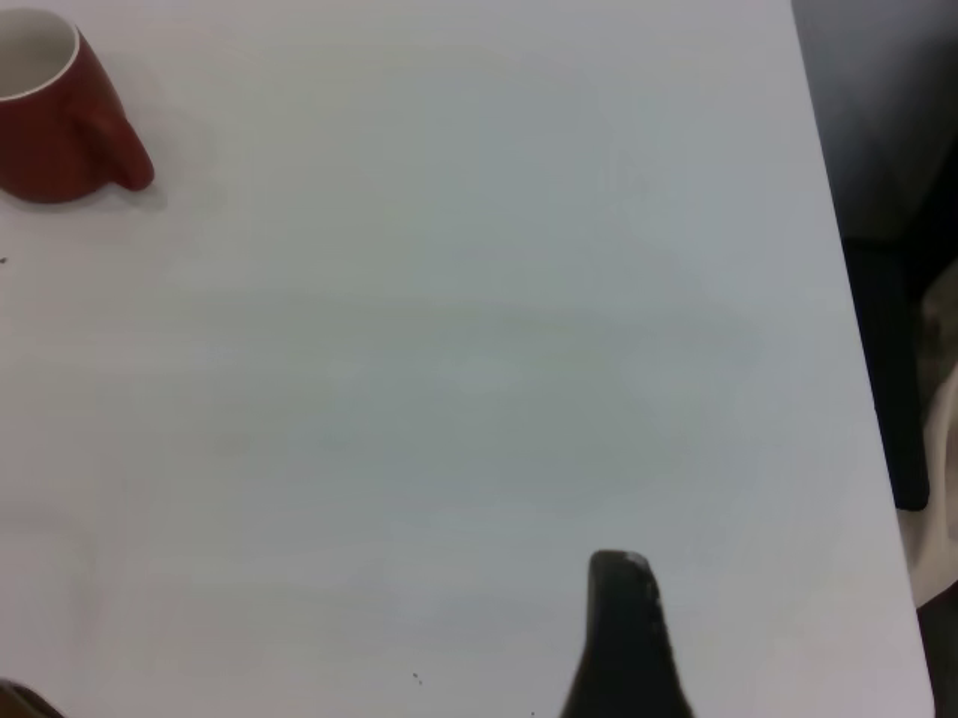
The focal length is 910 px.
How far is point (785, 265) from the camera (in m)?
0.57
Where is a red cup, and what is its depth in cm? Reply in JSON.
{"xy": [68, 138], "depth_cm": 52.9}
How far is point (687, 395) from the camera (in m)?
0.52
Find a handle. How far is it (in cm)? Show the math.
Location: (105, 126)
Endpoints: (89, 102), (144, 188)
Size in pixels = √((144 - 89)² + (188 - 102)²) = 102 px
Actual size ≈ 6.0 cm
Distance from the camera = focal length · actual size / size in pixels = 910 · 6.0 / 102 = 53.5 cm
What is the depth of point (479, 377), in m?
0.52
